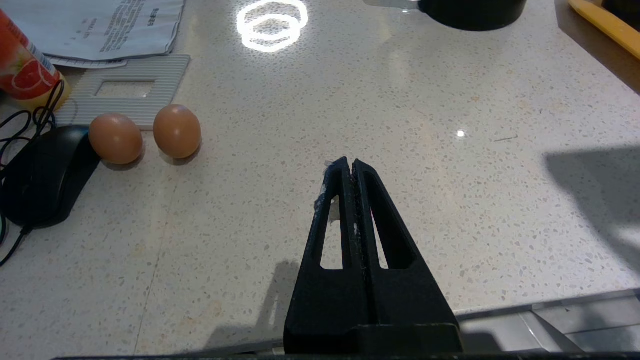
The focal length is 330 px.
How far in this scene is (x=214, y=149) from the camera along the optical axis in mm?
336

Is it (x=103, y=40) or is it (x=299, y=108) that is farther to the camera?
(x=103, y=40)

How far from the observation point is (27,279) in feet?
0.89

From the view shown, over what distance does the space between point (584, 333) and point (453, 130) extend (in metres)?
0.20

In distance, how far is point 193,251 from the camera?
0.28 metres

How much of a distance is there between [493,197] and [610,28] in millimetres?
277

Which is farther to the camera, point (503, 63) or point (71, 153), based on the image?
point (503, 63)

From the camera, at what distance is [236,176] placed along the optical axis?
0.32 m

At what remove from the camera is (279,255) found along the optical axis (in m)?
0.27

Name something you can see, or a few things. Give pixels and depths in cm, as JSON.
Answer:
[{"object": "computer mouse", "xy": [44, 174], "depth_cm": 29.9}]

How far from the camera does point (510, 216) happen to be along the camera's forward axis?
27.5 cm

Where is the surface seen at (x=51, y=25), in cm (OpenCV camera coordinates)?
(-39.9, -23.4, 47.2)

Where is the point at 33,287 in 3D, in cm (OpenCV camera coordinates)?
(-24.2, 8.7, 26.8)

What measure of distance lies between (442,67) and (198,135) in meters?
0.28

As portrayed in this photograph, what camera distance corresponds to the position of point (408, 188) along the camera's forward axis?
11.64 inches

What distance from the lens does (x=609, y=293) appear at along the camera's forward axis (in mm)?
238

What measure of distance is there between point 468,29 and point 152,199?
427mm

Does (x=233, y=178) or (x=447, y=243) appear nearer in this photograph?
(x=447, y=243)
